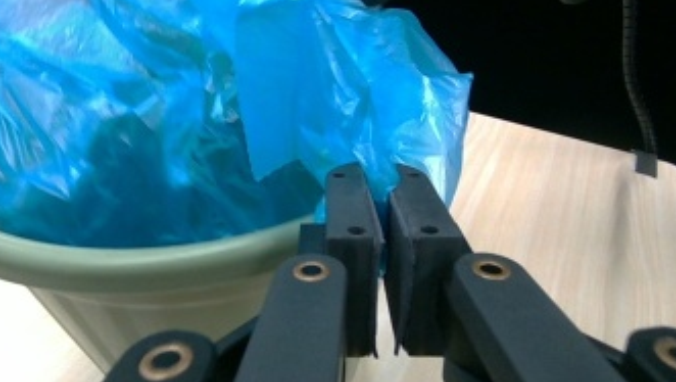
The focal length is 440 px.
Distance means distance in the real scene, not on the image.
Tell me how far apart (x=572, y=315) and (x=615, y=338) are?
0.101ft

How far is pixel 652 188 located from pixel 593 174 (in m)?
0.058

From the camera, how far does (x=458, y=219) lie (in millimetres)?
420

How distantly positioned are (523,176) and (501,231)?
0.096m

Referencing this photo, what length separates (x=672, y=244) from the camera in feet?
1.317

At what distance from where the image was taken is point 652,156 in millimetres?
500

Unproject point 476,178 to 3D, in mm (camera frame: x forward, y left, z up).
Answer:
(468, -147, 13)

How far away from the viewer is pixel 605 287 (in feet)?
1.192

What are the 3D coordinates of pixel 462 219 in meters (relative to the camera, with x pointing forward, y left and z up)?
(0.421, -0.118, -0.027)

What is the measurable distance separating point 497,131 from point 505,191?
0.117m

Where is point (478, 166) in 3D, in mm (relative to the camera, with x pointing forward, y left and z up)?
(485, -155, 27)

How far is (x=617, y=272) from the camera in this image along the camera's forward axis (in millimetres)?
374

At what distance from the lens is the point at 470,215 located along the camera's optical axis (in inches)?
16.77

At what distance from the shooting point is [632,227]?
41.7cm

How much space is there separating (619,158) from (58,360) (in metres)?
0.572

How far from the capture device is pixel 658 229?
41.5 centimetres

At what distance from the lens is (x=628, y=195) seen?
0.453 metres
